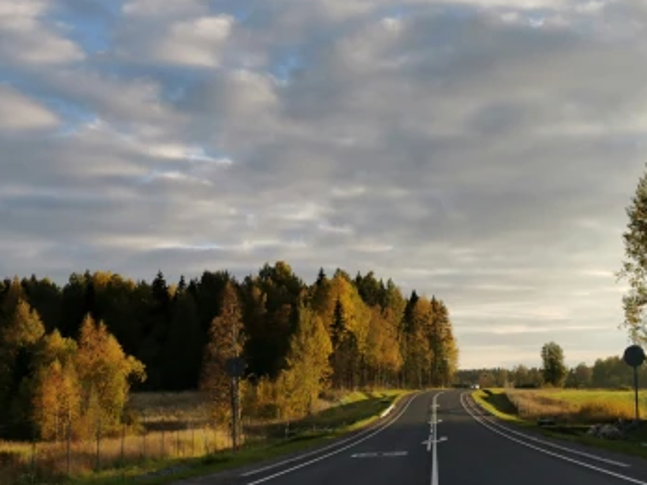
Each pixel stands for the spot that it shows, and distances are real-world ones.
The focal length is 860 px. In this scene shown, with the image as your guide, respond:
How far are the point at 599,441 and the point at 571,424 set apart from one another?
16670 millimetres

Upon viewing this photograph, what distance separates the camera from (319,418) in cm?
7396

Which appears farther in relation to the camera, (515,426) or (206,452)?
(515,426)

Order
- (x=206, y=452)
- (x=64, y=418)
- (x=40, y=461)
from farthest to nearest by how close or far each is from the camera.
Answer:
(x=64, y=418) > (x=206, y=452) > (x=40, y=461)

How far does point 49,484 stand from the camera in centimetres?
2575

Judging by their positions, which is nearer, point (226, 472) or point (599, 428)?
point (226, 472)

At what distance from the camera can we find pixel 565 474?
65.8 ft

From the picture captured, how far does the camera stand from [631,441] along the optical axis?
36.5 metres

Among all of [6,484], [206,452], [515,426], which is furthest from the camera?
[515,426]

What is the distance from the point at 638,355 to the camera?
130ft

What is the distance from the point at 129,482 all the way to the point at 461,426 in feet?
105

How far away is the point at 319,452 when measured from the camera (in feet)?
116

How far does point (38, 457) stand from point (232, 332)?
1153 inches

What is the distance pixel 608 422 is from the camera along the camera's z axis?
46.7 metres

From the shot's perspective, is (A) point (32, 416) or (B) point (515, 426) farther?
(A) point (32, 416)

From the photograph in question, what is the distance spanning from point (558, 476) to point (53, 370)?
57282mm

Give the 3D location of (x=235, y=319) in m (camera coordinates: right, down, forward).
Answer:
(-6.16, 5.58, 63.08)

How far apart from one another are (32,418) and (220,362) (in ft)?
50.8

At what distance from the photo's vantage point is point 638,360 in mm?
39366

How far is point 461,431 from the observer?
151ft

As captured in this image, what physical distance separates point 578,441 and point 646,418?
34.9 feet

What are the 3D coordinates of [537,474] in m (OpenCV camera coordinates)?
(5.13, 5.53, 20.12)

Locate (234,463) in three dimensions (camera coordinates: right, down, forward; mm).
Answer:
(-3134, 7951, 31564)
